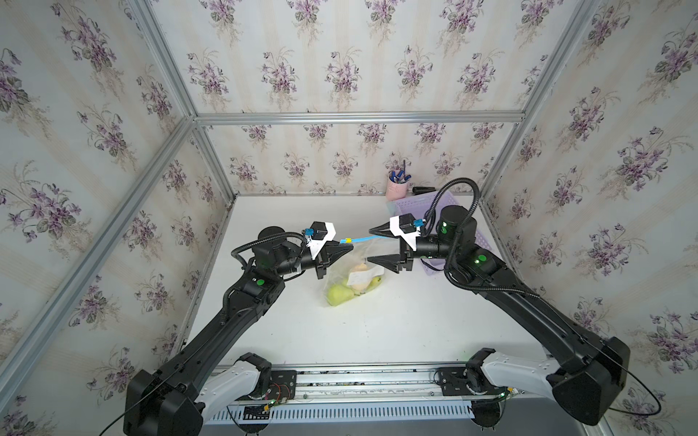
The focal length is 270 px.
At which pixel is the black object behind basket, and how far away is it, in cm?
(417, 190), 124.4 cm
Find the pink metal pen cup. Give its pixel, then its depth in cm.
(394, 190), 115.0 cm
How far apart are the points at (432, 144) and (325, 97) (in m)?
0.469
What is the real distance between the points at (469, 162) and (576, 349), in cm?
89.2
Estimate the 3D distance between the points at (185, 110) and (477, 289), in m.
1.033
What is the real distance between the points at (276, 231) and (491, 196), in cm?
106.2
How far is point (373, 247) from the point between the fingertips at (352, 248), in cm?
6.6
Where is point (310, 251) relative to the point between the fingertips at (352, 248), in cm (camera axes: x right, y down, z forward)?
-9.8, 0.2, -4.9
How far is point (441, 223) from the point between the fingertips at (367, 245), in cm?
17.4
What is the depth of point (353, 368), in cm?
78.2
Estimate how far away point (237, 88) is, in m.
0.902
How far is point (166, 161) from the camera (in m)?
0.783
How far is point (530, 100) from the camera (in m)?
0.930
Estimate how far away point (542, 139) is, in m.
0.922
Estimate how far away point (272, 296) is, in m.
0.546
